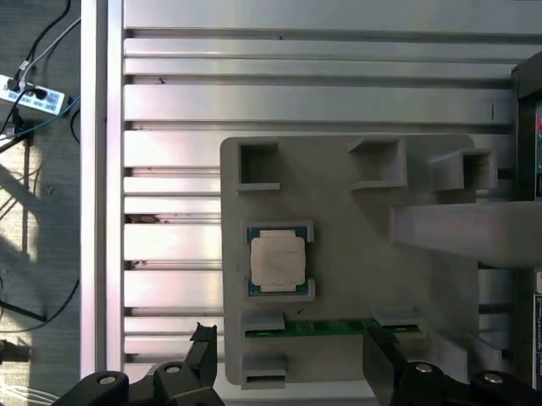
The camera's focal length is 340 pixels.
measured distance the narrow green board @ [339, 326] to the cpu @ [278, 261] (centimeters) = 7.4
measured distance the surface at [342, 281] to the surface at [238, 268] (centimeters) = 8.8
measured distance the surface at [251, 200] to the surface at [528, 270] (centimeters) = 23.6
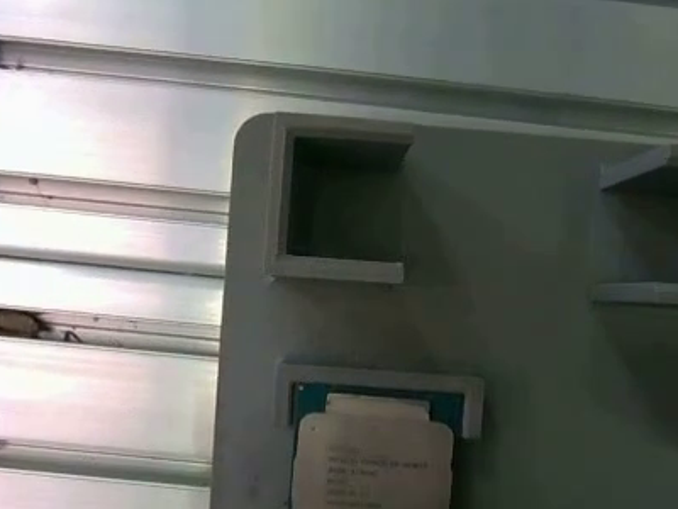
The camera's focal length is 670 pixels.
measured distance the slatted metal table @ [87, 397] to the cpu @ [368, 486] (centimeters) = 8.9
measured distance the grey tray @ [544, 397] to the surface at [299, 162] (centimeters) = 9.9
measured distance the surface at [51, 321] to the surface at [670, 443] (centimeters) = 19.0
